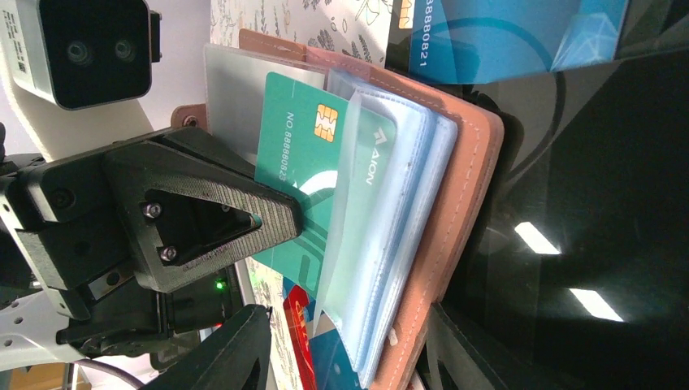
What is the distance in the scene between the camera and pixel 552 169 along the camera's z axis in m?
0.066

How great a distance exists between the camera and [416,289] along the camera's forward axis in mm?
98

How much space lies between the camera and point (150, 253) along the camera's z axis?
0.485ft

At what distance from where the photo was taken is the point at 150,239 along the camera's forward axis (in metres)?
0.145

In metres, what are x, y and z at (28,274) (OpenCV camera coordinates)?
(-0.199, 0.047, 0.216)

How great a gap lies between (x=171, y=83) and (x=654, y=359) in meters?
0.588

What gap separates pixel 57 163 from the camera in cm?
12.7

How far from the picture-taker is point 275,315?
26.9cm

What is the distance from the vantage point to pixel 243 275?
36.6cm

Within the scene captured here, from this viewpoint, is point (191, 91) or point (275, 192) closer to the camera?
point (275, 192)

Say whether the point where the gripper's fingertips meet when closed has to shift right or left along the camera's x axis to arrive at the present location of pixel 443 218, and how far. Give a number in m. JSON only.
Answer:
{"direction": "right", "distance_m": 0.023}

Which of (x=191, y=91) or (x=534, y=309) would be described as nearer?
(x=534, y=309)

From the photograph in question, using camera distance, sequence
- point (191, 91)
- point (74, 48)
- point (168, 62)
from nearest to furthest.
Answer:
point (74, 48)
point (168, 62)
point (191, 91)

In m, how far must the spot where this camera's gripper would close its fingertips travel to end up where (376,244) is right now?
0.023

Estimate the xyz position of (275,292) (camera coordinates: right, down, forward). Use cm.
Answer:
(-5.4, 7.2, 26.6)

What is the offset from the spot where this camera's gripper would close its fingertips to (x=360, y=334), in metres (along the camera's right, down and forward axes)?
(0.003, 0.011, 0.019)

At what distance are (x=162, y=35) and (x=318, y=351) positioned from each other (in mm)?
467

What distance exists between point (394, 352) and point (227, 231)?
3.71 inches

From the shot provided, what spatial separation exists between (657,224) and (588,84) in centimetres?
2.5

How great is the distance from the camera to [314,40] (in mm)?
163

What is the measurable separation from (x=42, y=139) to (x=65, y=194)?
1.24 inches

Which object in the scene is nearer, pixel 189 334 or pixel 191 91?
pixel 189 334

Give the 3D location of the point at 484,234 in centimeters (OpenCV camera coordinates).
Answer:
(3.3, 0.9, 8.2)

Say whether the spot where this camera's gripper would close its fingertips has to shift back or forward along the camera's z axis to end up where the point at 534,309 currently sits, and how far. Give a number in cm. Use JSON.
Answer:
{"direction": "back", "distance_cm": 2.4}

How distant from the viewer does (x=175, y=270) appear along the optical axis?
15.1 cm

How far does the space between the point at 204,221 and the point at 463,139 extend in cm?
12.8

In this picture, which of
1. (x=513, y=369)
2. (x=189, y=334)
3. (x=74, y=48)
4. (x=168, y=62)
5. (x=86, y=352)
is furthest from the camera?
(x=168, y=62)
